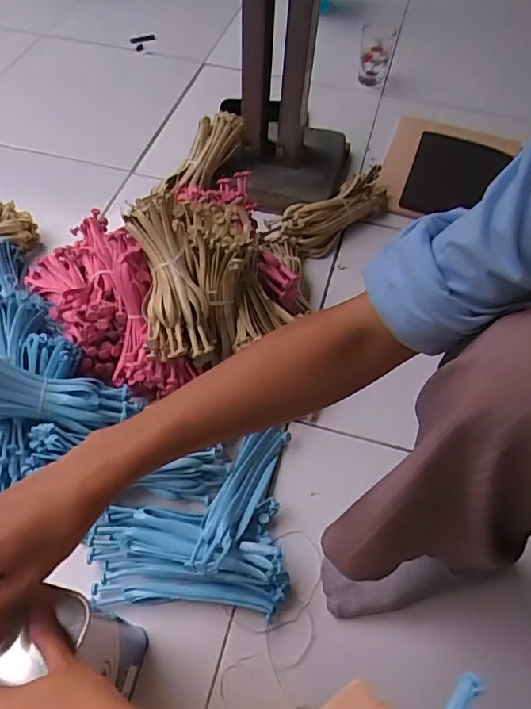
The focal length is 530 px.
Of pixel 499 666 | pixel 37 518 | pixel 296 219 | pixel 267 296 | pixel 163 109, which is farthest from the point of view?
pixel 163 109

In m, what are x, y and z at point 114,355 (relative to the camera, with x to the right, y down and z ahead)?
(-0.193, 0.002, 0.671)

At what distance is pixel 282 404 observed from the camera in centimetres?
37.1

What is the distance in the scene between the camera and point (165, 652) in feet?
1.78

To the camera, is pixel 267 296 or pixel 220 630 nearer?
pixel 220 630

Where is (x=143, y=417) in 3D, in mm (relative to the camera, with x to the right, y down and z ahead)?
(-80, 41, 343)

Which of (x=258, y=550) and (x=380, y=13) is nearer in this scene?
(x=258, y=550)

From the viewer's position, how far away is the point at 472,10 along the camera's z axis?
111.2cm

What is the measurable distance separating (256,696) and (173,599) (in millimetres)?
124

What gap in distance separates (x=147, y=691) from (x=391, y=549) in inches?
11.84

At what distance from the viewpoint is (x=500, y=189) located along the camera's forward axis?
0.912 ft

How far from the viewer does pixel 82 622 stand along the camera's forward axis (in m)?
0.35

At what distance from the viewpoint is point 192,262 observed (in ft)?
2.07

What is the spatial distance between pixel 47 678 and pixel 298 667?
0.31m

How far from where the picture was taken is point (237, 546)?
56.3 centimetres

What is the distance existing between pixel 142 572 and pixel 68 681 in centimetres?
27.6

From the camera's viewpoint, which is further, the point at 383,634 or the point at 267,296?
the point at 267,296

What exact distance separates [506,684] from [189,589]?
331 mm

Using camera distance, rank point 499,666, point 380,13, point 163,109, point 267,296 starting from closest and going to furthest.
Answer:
point 499,666
point 267,296
point 380,13
point 163,109

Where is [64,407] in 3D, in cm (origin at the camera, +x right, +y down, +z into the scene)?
(-22.5, 5.9, 58.8)

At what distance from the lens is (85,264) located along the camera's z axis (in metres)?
0.72

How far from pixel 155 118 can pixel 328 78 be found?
1.613ft

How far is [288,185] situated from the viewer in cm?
86.8
